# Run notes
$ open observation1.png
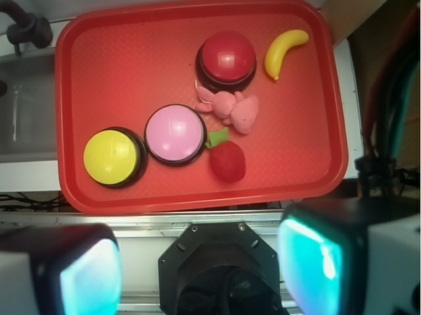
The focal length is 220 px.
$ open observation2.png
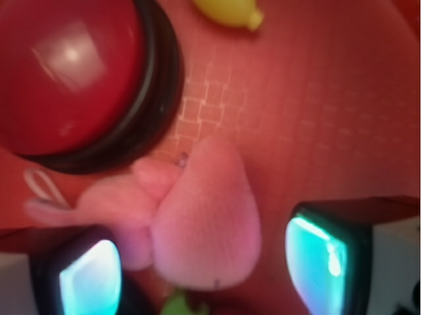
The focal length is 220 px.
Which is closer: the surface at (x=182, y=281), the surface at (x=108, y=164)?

the surface at (x=182, y=281)

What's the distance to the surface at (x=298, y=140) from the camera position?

around 9.4 centimeters

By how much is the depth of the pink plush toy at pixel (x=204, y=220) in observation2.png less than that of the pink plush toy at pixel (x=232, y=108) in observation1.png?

22.0 centimeters

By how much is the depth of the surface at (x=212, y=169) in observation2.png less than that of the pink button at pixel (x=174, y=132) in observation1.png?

21.3 centimeters

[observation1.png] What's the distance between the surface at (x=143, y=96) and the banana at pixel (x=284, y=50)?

around 21.3 centimeters

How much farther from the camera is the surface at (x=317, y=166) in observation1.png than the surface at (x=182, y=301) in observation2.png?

23.3 centimeters

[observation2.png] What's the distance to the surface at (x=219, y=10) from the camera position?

around 8.3 centimeters

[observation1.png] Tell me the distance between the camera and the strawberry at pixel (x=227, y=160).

around 27.8 centimeters

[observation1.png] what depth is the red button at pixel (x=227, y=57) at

around 28.4 centimeters

